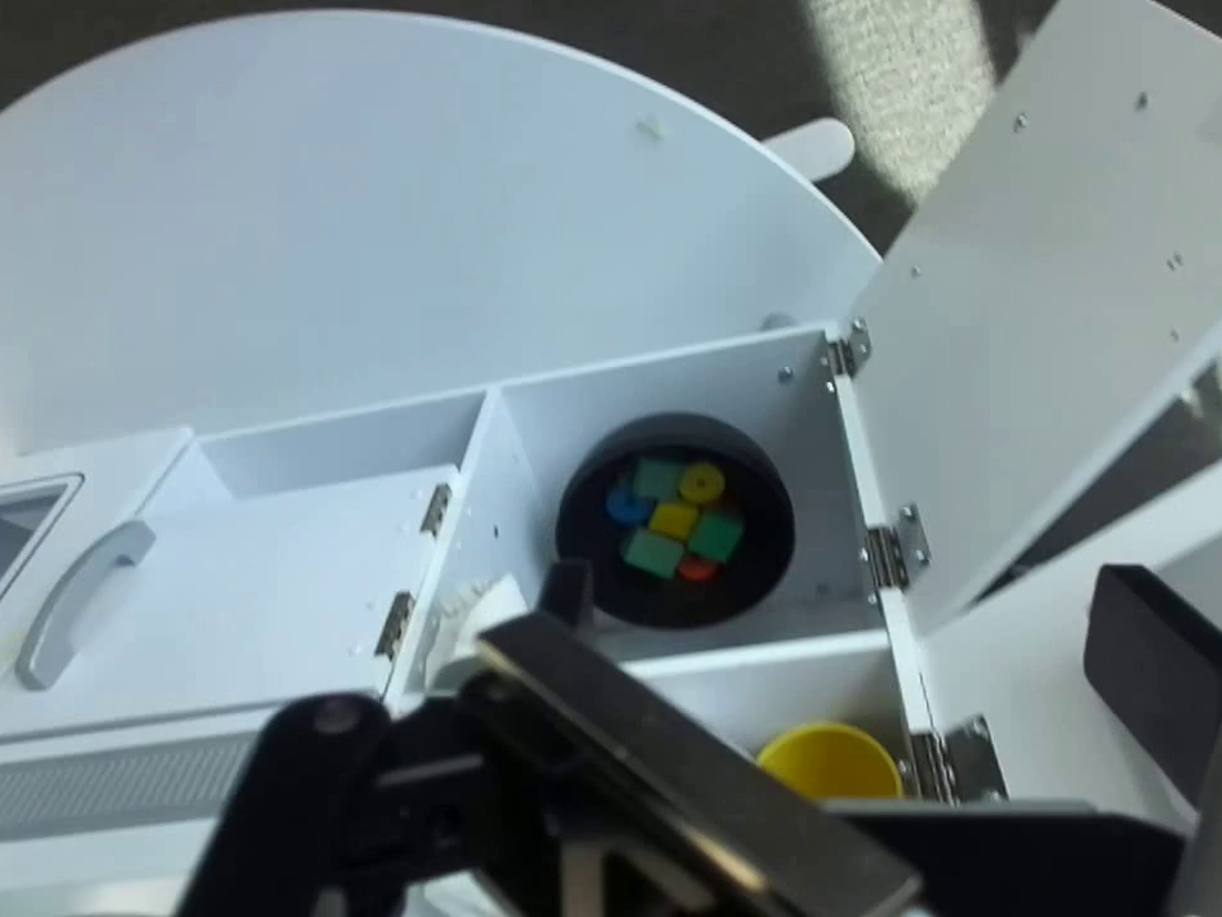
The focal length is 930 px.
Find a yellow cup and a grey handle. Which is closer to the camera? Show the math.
Yellow cup: pixel (825, 759), depth ≈ 43.8 cm
Grey handle: pixel (124, 543), depth ≈ 59.1 cm
Depths: 43.8 < 59.1
Closer to the camera: yellow cup
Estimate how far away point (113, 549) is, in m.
0.586
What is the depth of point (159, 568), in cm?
59.1
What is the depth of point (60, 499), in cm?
68.9
